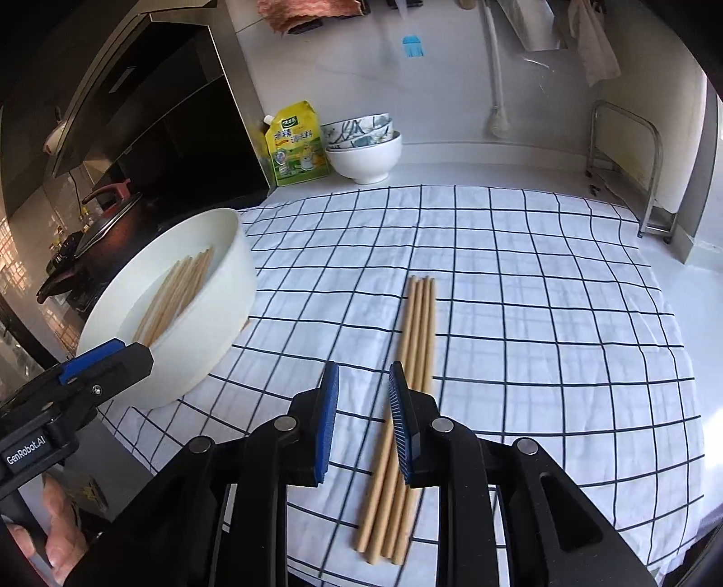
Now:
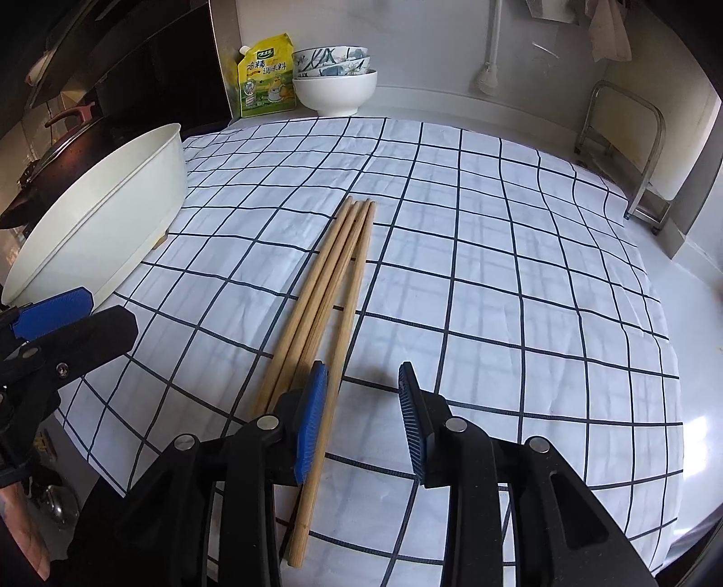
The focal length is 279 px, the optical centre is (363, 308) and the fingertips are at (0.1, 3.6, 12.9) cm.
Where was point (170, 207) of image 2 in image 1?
[249, 292]
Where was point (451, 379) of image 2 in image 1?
[512, 418]
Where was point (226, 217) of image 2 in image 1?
[306, 302]
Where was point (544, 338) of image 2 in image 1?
[577, 374]
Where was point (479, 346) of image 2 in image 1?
[529, 389]
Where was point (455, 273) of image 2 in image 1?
[506, 335]
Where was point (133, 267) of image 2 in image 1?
[225, 350]
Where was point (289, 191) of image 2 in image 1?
[357, 273]
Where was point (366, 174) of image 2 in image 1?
[418, 249]
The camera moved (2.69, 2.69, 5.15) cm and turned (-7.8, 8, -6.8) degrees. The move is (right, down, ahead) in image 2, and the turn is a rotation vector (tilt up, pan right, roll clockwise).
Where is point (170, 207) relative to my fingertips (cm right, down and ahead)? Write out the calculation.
Same point in image 1: (249, 292)
Lens distortion: too large to triangulate
Depth ≈ 20.0 cm
Right of the camera ≈ -17.9 cm
Down from the camera ≈ -9.3 cm
From the fingertips = (right, down, depth) - fingertips = (-17.9, -9.3, 20.0) - (0.1, 3.6, 12.9) = (-18.0, -12.9, 7.1) cm
Is that point where the fingertips would close? no
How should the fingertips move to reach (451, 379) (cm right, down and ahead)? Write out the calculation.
Same point in image 1: (512, 418)
Lens distortion: too large to triangulate
Depth ≈ 13.1 cm
Right of the camera ≈ 4.4 cm
Down from the camera ≈ 3.6 cm
From the fingertips = (right, down, depth) - fingertips = (4.4, 3.6, 13.1) - (0.1, 3.6, 12.9) = (4.3, 0.0, 0.2) cm
Is that point where the fingertips would close? maybe
